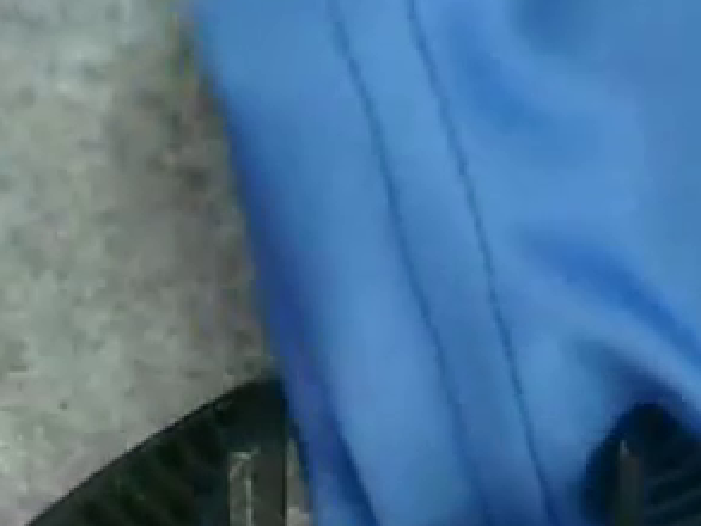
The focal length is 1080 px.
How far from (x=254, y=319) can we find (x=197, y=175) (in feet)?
0.056

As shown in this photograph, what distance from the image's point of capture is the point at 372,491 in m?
0.112

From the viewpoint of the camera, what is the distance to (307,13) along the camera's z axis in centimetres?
9.6

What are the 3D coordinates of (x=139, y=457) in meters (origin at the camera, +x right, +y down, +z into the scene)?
(-0.021, 0.019, 0.108)

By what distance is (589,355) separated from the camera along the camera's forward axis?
10.7cm

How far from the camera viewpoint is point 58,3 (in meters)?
0.100

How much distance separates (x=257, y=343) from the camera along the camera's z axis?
116mm

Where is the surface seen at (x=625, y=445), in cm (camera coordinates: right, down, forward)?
(2.7, 1.8, 10.7)

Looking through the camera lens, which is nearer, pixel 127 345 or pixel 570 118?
pixel 570 118

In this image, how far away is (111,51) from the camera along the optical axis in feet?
0.335

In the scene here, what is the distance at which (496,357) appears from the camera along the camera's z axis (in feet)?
0.351

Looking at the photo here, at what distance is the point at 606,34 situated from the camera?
9.5 centimetres

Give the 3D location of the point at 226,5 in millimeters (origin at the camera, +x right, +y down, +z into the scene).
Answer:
(-11, -23, 98)

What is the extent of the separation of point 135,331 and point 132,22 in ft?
0.111

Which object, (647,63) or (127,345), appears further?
(127,345)

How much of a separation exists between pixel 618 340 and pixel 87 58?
58 millimetres

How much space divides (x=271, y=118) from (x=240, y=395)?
0.033 metres

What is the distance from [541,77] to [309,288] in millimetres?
29

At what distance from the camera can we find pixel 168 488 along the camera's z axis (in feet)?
0.346
